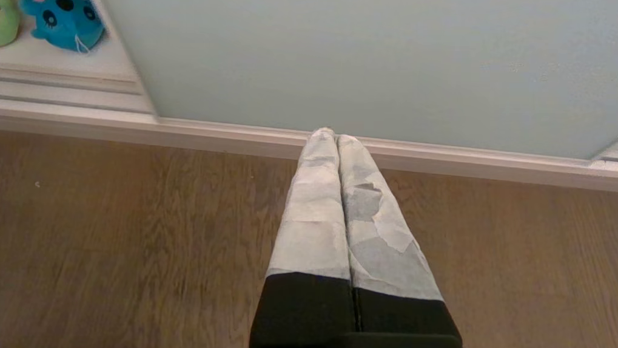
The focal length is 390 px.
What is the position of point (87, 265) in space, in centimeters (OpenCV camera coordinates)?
(-39.4, 16.3, 68.1)

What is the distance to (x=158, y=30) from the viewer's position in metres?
0.522

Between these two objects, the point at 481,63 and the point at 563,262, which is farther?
the point at 563,262

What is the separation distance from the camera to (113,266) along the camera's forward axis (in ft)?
2.242

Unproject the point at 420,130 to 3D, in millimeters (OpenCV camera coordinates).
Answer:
(205, -80, 724)

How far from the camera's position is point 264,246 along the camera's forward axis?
28.40 inches

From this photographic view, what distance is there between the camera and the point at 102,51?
777 mm

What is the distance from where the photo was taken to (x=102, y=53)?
0.776m

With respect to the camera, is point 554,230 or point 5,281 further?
point 554,230

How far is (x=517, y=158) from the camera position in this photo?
29.84 inches

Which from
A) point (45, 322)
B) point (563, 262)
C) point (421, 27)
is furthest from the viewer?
point (563, 262)

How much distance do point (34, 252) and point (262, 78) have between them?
1.693ft

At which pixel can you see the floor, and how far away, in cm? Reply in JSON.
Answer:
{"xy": [90, 237], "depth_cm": 70.1}

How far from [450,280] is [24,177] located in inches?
32.98

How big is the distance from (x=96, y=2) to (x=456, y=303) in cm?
74.0

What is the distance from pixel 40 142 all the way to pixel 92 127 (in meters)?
0.122

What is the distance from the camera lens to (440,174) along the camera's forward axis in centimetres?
81.6

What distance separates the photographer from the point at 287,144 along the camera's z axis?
760 mm
